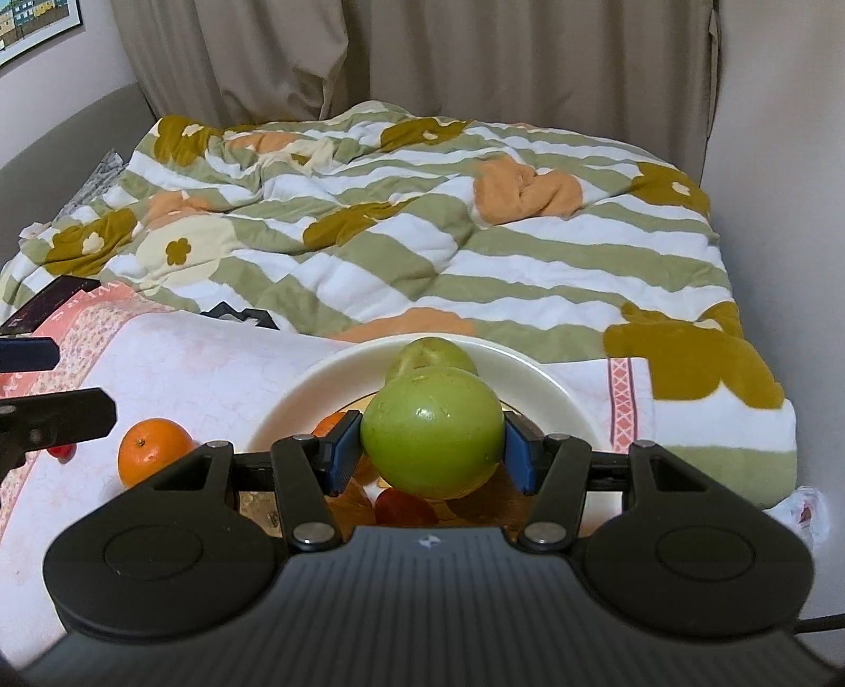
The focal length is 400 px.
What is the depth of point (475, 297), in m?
0.563
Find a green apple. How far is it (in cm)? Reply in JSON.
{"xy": [432, 430], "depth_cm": 11.4}
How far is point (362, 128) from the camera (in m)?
0.976
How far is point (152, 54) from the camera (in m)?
1.014
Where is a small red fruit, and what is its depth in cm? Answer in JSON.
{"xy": [397, 509], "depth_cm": 15.4}
